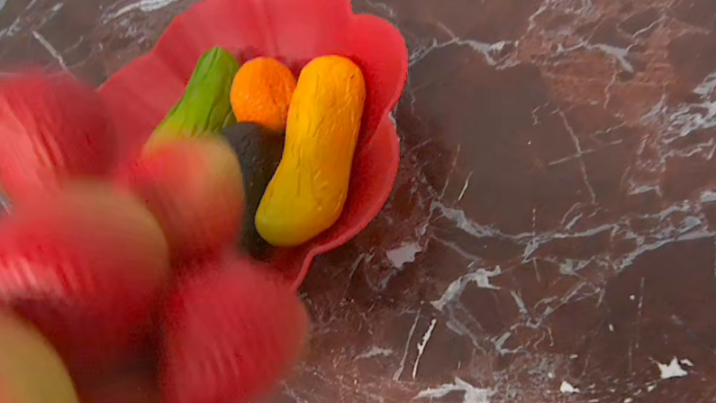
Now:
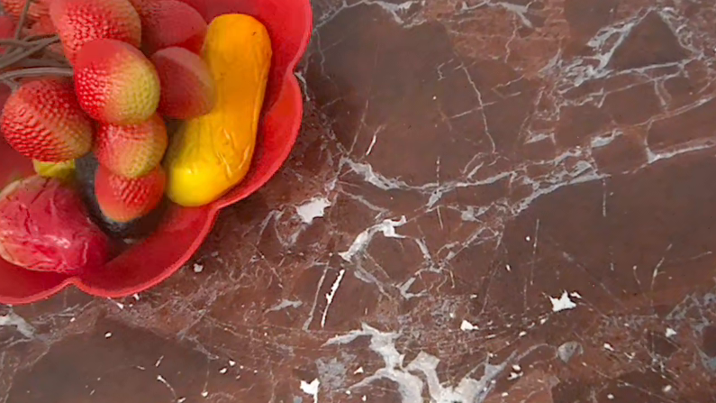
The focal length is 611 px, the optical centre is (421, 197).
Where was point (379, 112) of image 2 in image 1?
[471, 156]
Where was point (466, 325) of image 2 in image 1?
[566, 387]
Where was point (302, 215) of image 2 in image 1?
[392, 259]
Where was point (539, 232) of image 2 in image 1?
[645, 291]
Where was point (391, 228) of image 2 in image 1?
[485, 278]
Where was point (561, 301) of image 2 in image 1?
[670, 368]
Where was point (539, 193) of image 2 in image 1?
[643, 249]
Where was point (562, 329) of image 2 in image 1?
[672, 398]
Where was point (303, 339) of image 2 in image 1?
[394, 390]
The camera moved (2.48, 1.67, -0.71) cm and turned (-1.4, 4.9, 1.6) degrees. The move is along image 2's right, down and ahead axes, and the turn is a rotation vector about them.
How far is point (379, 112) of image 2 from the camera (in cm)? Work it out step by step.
Match in image 1: (471, 156)
Lens distortion: small
Corrected for the turn = (471, 156) rotated by (1.4, -4.9, -1.6) degrees = (417, 140)
Shift in x = 417 - 379 = 38 px
Pixels from centre = 417 - 421 = -4 px
Depth = (focal length * move right - pixels from centre * move ahead) / shift = (611 * 2.48 - (-4) * (-0.71)) / 38 = (1515.28 - 2.84) / 38 = 1512.44 / 38 = 39.8 cm
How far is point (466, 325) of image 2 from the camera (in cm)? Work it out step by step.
Match in image 1: (566, 387)
Lens distortion: small, but non-square pixels can throw off triangulation
Depth ≈ 31.8 cm
